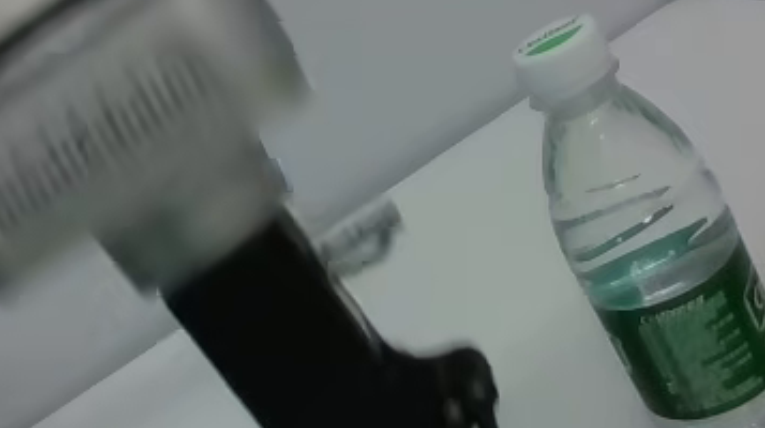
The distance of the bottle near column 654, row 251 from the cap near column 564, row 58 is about 0.07 m.
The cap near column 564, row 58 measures 0.03 m across.
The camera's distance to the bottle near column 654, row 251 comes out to 0.45 m.
